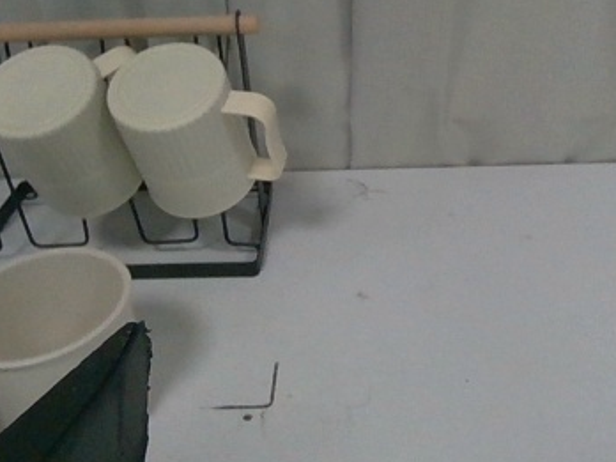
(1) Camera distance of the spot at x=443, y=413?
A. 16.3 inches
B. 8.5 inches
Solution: A
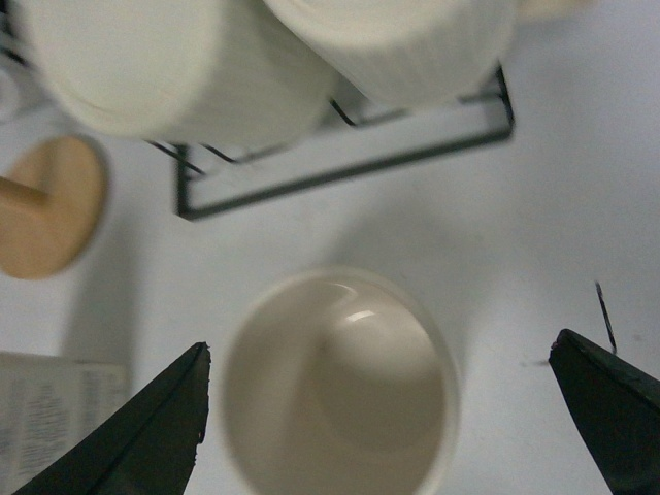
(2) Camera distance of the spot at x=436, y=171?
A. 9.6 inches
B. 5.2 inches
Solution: A
